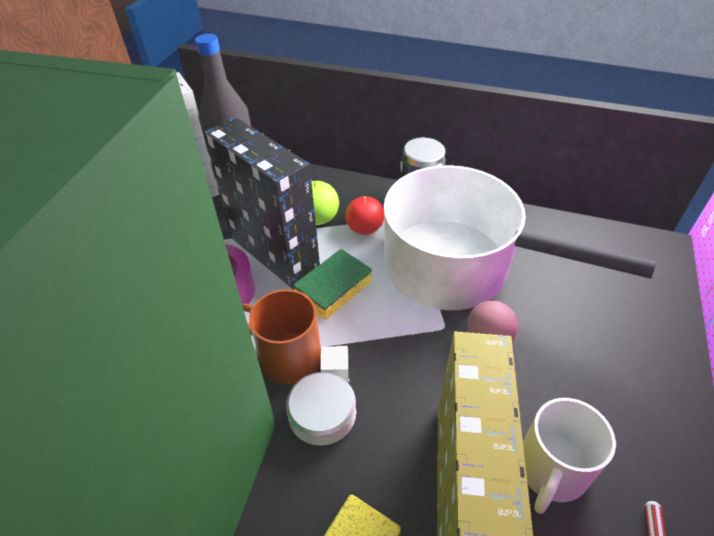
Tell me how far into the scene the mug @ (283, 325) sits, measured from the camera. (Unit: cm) around 73 centimetres
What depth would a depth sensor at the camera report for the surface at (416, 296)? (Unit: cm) around 77 centimetres
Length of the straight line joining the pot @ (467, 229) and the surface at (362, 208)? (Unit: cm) around 19 centimetres
